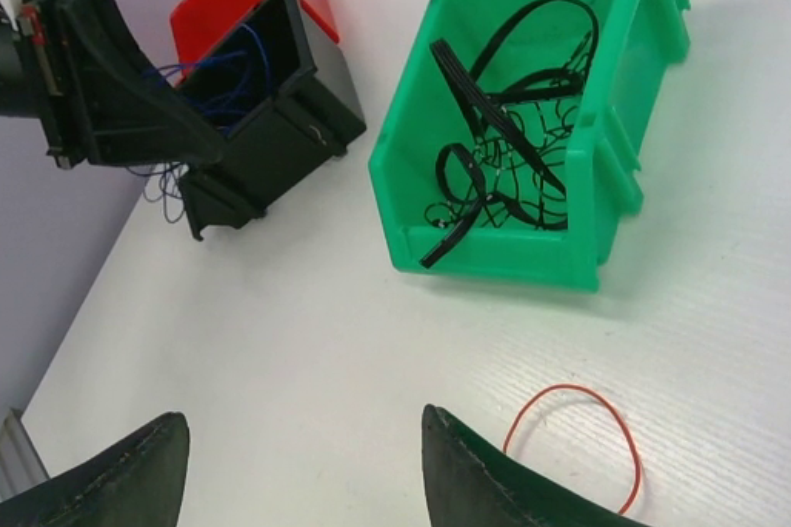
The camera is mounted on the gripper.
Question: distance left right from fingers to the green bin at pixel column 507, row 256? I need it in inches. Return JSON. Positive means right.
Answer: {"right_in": 3.8}

